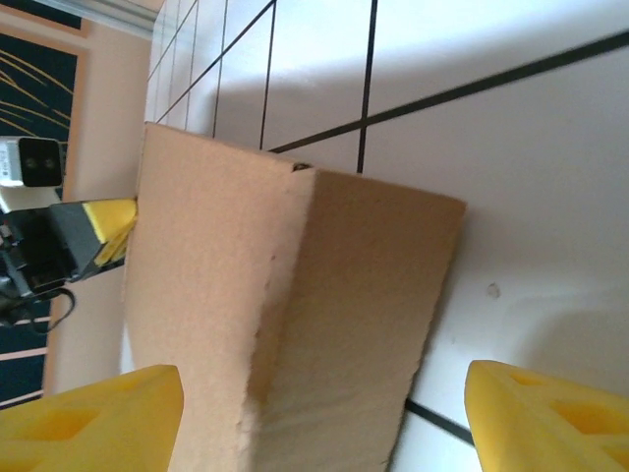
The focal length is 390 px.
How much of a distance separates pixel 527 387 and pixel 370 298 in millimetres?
39

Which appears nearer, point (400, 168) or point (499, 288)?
point (499, 288)

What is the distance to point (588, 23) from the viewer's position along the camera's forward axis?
0.295 feet

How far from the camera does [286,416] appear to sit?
0.319 feet

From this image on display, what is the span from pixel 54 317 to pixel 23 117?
1.095 ft

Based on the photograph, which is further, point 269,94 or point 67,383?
point 67,383

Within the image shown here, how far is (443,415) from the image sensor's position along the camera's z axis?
115 mm

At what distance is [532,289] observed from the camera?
9.6 centimetres

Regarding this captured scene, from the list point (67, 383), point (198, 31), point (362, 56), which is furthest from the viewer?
point (67, 383)

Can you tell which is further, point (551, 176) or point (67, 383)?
point (67, 383)

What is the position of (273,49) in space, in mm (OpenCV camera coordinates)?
(-25, -117, 237)

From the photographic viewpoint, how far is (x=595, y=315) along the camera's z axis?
84 millimetres

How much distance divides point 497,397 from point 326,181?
2.15 inches

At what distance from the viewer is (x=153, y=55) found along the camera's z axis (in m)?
0.634

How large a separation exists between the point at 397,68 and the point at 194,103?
299 millimetres

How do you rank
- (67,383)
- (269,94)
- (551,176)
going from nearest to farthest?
(551,176) < (269,94) < (67,383)

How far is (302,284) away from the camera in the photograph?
8.6cm

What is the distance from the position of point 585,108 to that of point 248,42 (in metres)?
0.243

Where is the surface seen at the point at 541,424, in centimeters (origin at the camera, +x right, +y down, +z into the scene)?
(3.6, 2.9, 6.1)

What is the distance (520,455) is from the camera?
0.224 ft

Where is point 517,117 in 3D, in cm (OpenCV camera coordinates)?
(5.4, -3.3, 10.3)

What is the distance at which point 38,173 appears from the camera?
1.081 feet

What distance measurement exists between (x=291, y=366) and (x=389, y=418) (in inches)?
1.89
